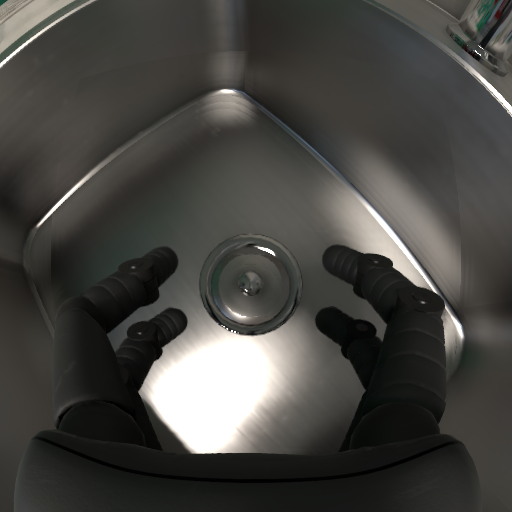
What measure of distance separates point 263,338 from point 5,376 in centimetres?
22.6

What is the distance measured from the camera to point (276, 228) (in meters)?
0.240

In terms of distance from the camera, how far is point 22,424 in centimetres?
10.7

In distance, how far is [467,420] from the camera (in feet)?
0.458

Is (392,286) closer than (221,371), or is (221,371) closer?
(392,286)

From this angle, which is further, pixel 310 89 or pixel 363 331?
pixel 310 89

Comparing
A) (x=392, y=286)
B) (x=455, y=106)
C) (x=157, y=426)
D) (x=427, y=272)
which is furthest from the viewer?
(x=427, y=272)

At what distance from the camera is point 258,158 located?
259 millimetres

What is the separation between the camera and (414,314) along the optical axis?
0.065 meters

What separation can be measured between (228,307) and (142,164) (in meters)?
0.181

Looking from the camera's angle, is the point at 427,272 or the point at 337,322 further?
the point at 427,272

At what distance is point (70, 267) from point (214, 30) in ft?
0.966

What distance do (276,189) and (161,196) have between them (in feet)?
0.379

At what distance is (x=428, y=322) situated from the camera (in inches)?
2.39

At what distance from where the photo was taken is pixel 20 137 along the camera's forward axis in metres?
0.154

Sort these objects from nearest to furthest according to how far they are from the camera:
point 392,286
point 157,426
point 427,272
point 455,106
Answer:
point 392,286
point 455,106
point 157,426
point 427,272

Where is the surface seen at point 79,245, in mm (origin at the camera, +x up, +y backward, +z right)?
(11, -234, -188)

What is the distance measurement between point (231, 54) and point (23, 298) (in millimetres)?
352

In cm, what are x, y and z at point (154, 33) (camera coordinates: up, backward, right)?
(21.2, -17.2, -9.7)

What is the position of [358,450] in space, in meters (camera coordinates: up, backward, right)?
(-0.032, -0.033, 0.017)

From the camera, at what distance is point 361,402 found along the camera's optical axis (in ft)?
0.272

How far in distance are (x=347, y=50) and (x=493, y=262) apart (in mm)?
201

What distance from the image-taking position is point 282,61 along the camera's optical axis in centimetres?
20.1
